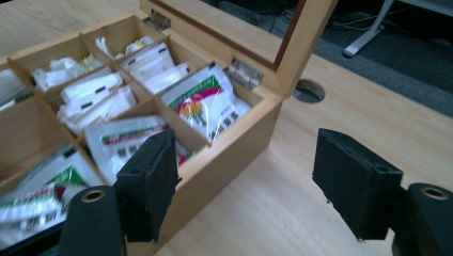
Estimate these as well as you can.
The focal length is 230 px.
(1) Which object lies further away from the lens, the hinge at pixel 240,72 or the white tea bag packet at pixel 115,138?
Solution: hinge
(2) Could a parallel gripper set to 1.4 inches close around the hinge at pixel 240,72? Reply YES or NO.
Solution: YES.
